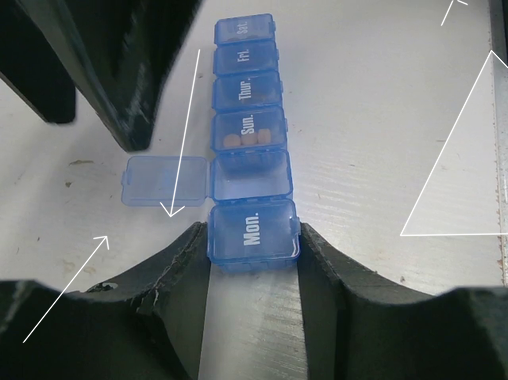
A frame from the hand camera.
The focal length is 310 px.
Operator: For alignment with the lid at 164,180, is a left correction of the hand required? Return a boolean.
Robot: True
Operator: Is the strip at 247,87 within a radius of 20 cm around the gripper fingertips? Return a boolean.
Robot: True
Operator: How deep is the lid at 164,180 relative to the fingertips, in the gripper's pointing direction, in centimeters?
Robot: 3.2
